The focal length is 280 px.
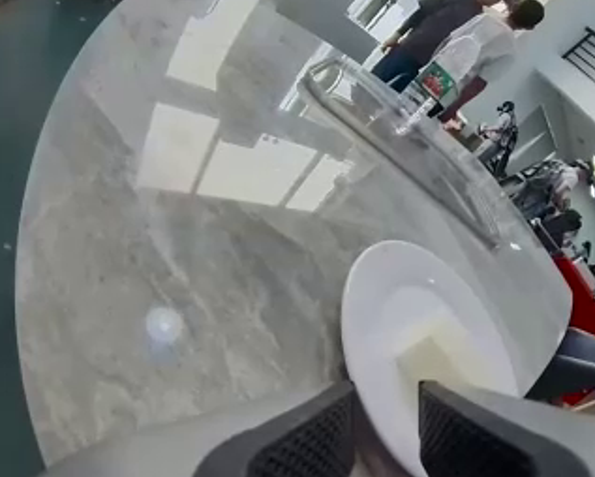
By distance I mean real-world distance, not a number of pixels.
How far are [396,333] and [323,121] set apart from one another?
0.685ft

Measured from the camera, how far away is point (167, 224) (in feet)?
0.382

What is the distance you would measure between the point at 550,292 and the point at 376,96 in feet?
1.772

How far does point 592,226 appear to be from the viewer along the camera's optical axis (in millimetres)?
3637

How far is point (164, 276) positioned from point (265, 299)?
0.130 feet

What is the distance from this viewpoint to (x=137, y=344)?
8.5 centimetres

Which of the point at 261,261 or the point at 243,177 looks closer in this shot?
the point at 261,261

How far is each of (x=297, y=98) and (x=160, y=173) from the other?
7.03 inches

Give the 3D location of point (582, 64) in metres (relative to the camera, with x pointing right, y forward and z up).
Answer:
(4.449, 2.661, 3.017)

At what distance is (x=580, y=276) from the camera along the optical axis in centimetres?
109.5

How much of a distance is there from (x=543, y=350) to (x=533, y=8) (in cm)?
187.8

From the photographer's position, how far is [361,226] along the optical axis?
0.615ft

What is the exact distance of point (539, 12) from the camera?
0.942 metres

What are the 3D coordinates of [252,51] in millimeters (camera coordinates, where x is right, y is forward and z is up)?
(-56, 273, 192)

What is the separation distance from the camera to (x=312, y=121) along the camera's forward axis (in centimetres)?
24.8

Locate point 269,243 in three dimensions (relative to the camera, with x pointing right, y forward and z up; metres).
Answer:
(-0.013, 0.138, -0.002)

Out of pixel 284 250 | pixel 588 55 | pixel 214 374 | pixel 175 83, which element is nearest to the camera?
pixel 214 374

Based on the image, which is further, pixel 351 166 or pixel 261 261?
pixel 351 166

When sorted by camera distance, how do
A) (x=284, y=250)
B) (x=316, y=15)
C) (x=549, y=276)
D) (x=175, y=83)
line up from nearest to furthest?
1. (x=284, y=250)
2. (x=175, y=83)
3. (x=549, y=276)
4. (x=316, y=15)

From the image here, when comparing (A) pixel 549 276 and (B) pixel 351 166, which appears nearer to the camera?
(B) pixel 351 166

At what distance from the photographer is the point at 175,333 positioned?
3.68 inches

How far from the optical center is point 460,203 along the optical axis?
36.6 centimetres

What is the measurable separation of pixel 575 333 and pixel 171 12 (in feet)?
3.416
